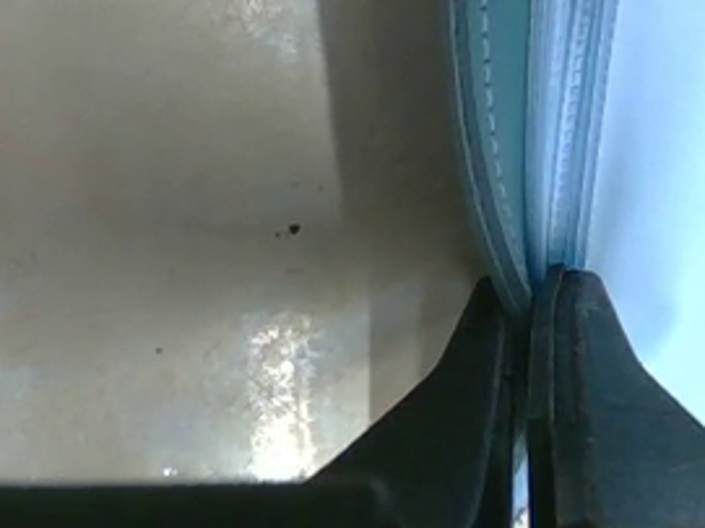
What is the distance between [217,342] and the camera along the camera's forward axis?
140 millimetres

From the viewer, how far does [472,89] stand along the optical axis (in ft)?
0.40

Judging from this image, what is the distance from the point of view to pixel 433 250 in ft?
0.49

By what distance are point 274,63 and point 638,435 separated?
0.06 m

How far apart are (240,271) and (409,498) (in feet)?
0.20

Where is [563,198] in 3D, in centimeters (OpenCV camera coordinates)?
(2.5, -0.8, 13.4)

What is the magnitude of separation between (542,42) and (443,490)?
0.192ft

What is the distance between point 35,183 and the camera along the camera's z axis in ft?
0.39

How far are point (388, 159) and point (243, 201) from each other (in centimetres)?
1.9

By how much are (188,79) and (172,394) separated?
0.132 feet

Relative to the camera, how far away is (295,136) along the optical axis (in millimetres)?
129

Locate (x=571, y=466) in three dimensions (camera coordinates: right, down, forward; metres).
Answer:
(0.017, 0.016, 0.087)

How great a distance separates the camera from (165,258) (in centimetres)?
13.0

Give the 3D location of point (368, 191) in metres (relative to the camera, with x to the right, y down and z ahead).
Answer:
(0.002, -0.009, 0.139)

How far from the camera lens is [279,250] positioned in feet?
0.45

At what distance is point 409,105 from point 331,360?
3.6 centimetres

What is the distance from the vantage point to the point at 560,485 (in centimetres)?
8.5

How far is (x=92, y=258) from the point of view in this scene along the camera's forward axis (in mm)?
126
